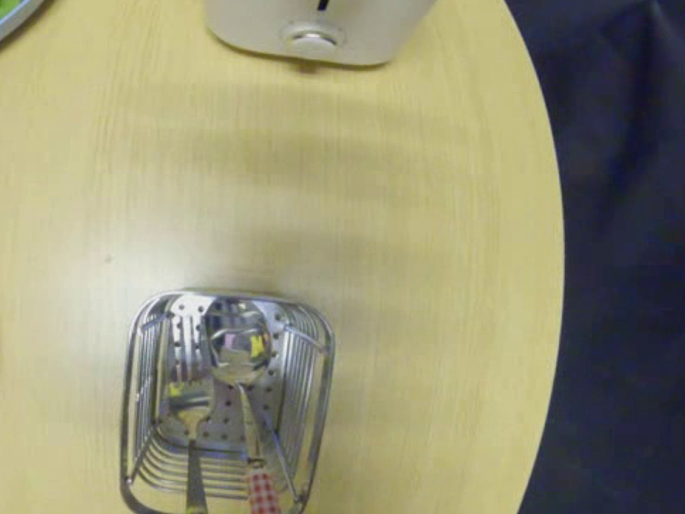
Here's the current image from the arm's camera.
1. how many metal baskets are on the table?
there is one metal basket.
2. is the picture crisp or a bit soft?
it's a bit soft and blurry, without much fine detail.
3. Report the depth value at point column 508, row 339. Give it in cm.
approximately 31.0 centimeters
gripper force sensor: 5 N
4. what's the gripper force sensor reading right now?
5 N
5. depth of the spoon at column 241, row 347
Give it in cm.
approximately 23.3 centimeters
6. If I'm looking through this camera, how far away is point column 361, row 162 in cm?
approximately 29.4 centimeters
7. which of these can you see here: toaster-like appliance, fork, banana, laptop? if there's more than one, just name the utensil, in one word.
fork
